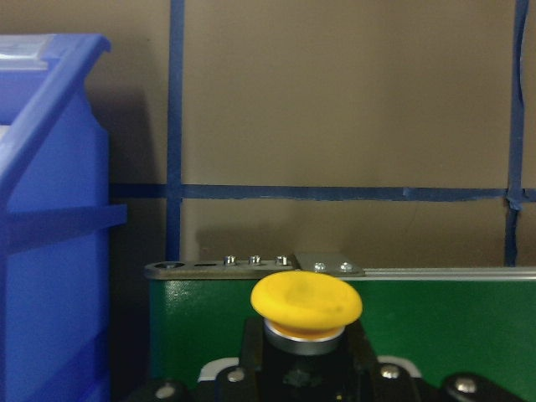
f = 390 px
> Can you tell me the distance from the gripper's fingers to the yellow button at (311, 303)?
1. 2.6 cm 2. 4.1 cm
1
